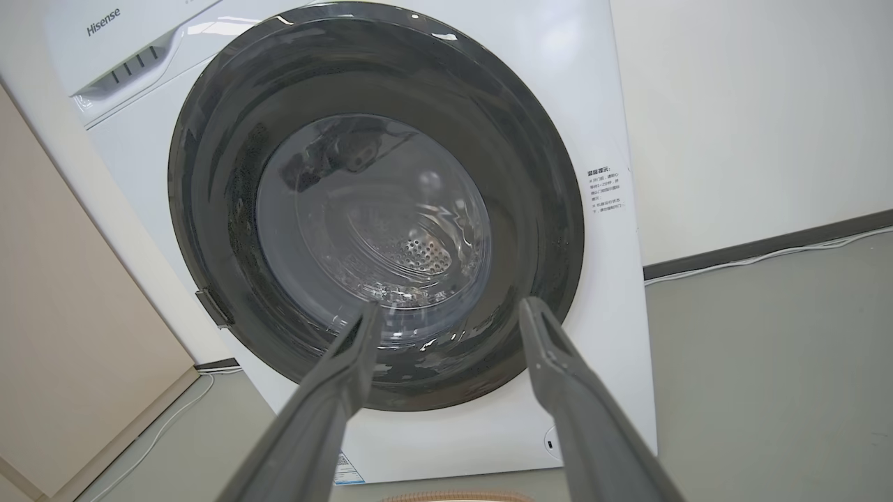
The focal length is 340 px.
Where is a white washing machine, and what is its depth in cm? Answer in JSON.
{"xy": [364, 150], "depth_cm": 39.9}
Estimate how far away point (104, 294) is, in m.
1.199
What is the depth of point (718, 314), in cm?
78.1
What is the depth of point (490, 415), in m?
0.524
